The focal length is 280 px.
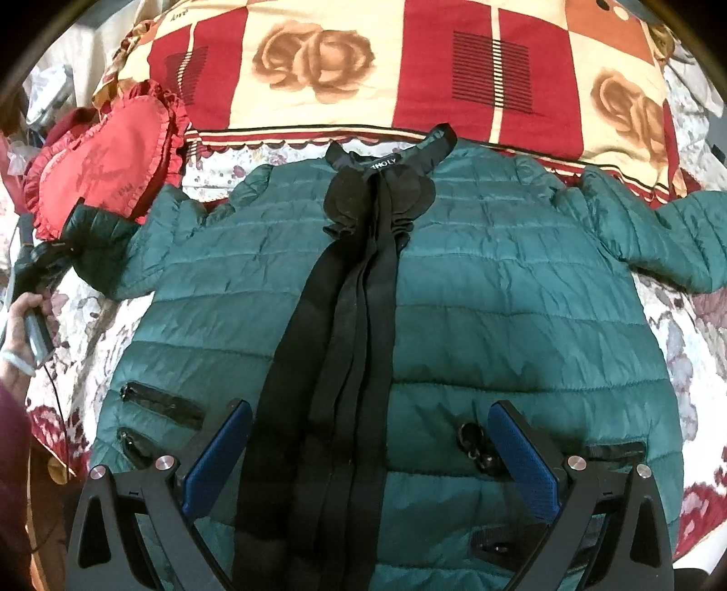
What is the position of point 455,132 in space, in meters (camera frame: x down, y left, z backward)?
(-0.258, -0.121, -0.303)

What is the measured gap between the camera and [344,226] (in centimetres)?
21.8

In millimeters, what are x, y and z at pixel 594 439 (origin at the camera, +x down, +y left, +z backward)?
(61, -120, -101)

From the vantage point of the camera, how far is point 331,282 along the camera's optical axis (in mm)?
182

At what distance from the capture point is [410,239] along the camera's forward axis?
7.94 inches

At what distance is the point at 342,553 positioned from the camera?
96mm

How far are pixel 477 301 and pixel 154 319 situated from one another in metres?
0.268

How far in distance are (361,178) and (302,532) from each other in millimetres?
330

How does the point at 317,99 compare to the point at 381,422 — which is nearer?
the point at 381,422

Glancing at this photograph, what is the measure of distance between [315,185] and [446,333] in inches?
10.13

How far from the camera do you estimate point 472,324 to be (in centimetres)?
14.9

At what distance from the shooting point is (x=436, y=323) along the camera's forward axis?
0.505 ft

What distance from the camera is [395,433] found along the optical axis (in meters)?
0.124

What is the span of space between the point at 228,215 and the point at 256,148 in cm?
16.2

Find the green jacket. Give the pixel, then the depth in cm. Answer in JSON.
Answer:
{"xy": [455, 282], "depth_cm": 17.0}

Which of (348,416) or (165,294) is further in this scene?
(165,294)

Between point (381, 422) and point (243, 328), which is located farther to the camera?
point (243, 328)

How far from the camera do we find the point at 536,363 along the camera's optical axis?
0.130 meters
